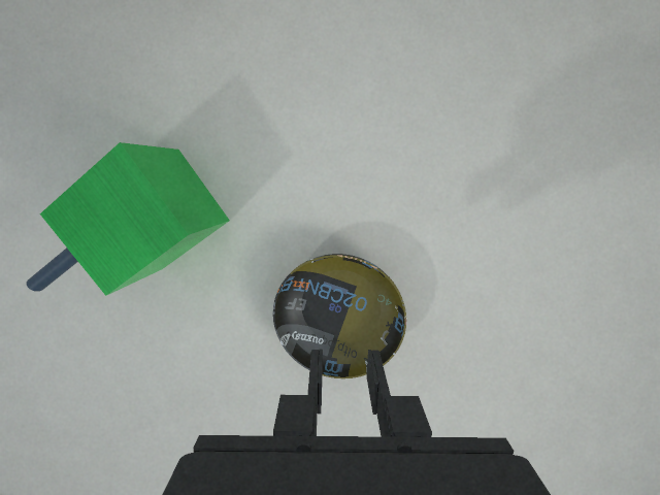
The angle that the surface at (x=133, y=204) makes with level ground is 0°.
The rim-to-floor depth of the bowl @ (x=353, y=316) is 0.8 inches.
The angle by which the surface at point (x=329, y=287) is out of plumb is 90°.
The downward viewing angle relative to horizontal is 75°.
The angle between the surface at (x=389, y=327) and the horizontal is 39°.
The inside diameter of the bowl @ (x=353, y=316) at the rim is 3.9 inches.
